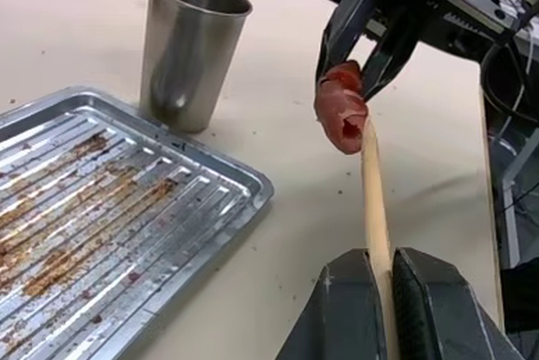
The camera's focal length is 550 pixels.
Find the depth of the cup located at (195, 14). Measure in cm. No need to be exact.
It's about 31 centimeters away.
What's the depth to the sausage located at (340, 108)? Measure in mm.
Its depth is about 197 millimeters.
